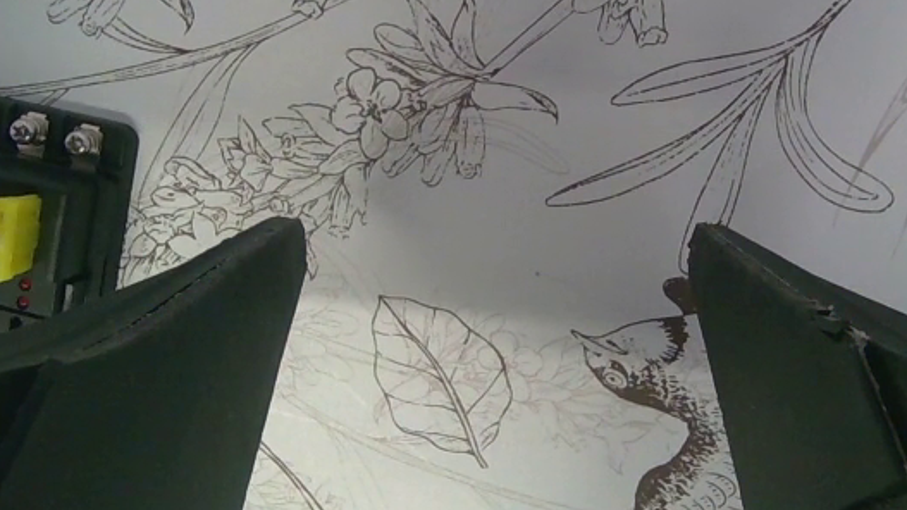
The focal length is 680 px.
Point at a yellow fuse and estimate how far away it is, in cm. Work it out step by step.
Position in the image: (12, 216)
Opposite edges: (7, 279), (17, 197)
Size in pixels = √((17 − 7)² + (279 − 197)²) = 83 px
Actual size ≈ 1.9 cm
Depth = focal length × actual size ÷ size in pixels = 680 × 1.9 ÷ 83 = 15.6 cm
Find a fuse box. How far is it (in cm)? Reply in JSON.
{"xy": [40, 173], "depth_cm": 16.7}
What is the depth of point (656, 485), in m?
0.170
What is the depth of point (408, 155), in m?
0.171
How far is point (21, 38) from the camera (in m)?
0.179
